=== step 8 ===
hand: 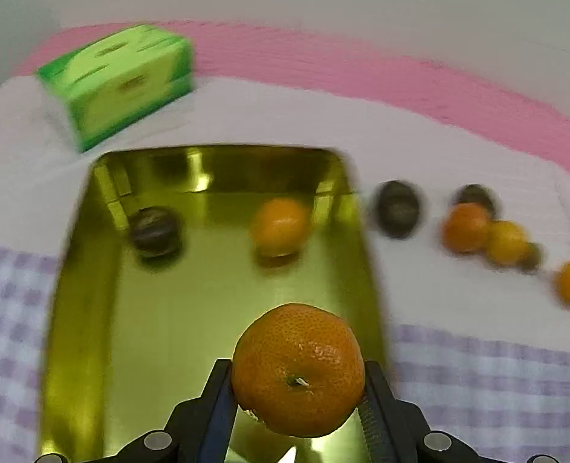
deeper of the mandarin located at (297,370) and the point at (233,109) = point at (233,109)
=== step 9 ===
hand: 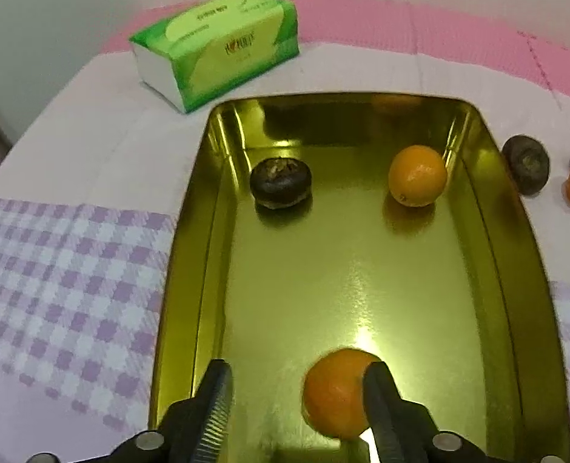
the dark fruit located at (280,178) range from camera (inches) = 8.9
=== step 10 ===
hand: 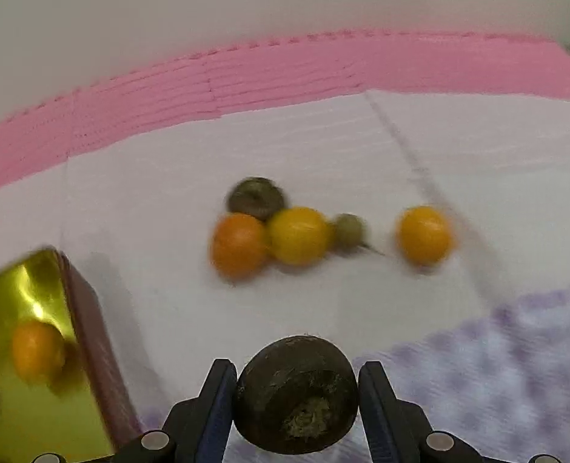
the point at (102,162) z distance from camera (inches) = 12.2
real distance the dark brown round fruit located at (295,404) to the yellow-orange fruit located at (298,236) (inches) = 5.0
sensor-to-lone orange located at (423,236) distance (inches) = 8.7
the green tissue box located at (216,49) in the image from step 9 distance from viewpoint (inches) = 11.2
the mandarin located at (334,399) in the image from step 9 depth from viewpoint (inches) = 5.6
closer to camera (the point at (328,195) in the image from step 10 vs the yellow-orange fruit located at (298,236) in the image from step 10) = yellow-orange fruit located at (298,236) in the image from step 10
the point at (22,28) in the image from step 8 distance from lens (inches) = 18.3
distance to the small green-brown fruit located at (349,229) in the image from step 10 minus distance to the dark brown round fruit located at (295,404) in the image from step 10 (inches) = 5.2
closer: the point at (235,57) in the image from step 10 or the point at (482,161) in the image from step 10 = point at (482,161) in the image from step 10
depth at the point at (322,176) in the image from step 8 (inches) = 10.6
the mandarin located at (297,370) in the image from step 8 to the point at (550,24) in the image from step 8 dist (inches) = 21.9
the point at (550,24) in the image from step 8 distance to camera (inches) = 14.1
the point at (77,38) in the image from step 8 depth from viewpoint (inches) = 17.6
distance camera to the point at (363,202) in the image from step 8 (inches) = 11.6
